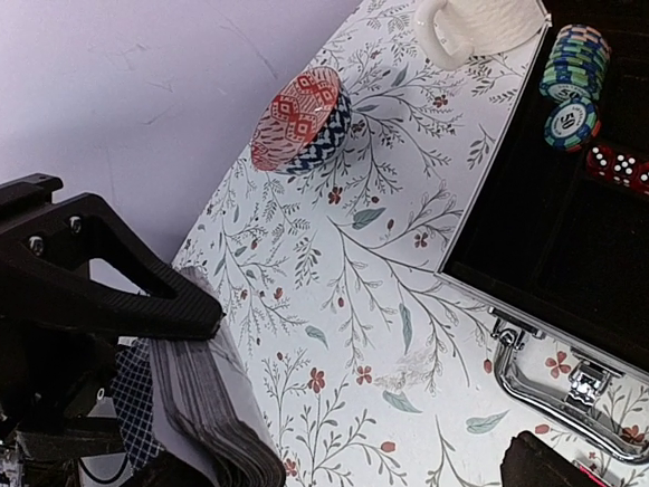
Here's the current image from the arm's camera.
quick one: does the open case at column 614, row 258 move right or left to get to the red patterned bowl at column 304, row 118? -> left
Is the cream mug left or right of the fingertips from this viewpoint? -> right
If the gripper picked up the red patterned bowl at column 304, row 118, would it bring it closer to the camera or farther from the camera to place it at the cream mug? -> closer
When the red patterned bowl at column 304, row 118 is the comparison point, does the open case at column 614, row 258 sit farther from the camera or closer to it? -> closer
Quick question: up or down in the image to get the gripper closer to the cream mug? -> up
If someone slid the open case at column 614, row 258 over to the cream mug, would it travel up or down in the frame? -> up
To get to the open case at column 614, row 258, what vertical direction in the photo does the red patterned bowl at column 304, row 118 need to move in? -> down
